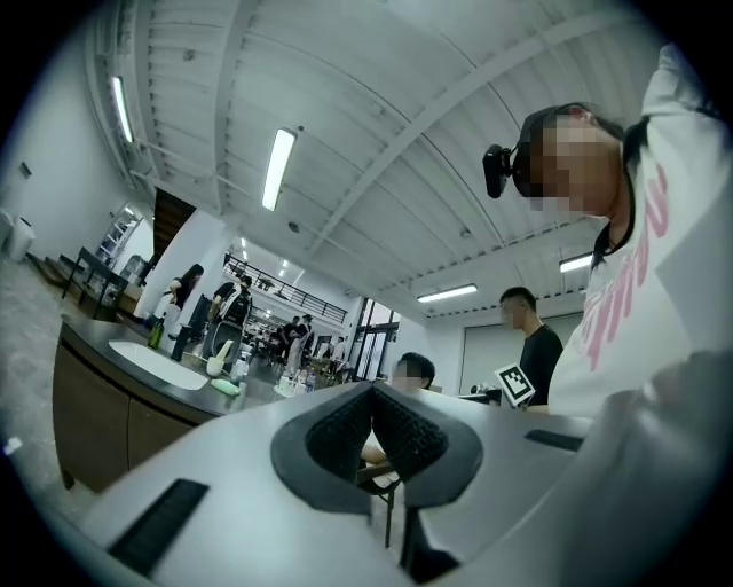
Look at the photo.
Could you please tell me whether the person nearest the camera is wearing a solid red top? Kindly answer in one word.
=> No
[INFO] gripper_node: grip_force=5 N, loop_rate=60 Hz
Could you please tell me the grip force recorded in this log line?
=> It is 5 N.
For this image, is the camera closer to the surface at x=234, y=388 or not, when compared with the surface at x=474, y=357?
=> Yes
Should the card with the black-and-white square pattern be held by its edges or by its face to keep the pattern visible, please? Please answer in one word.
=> Edges
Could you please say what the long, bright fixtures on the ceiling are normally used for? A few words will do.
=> Lighting the room
